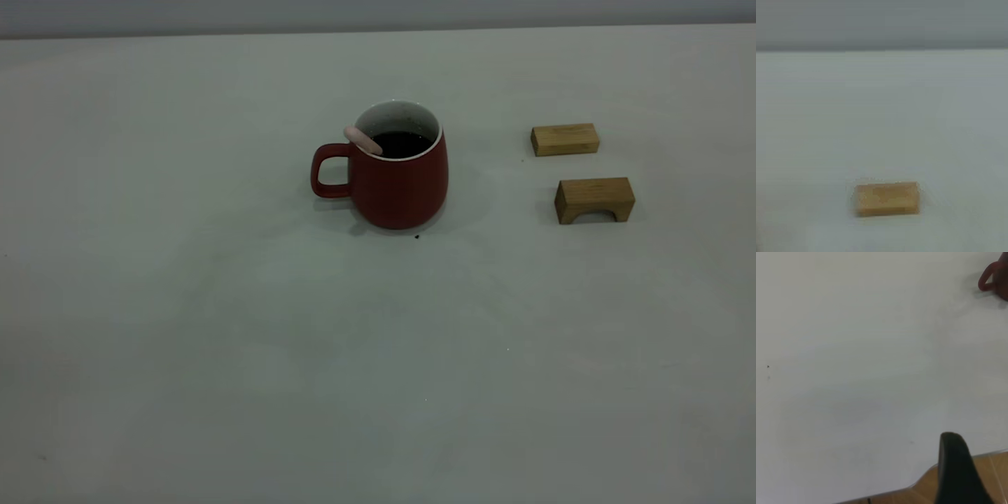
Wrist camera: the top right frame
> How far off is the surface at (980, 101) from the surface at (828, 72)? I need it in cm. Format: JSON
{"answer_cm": 17.0}
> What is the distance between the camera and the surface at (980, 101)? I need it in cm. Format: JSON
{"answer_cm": 79.8}
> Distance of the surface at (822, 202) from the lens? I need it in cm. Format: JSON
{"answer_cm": 73.5}
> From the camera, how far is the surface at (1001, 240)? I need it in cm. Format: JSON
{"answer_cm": 69.4}
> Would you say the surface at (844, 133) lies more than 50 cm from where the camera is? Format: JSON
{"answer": true}
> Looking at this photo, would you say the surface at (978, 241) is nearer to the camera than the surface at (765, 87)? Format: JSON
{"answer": true}
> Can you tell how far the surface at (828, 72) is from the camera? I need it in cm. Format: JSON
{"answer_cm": 83.8}
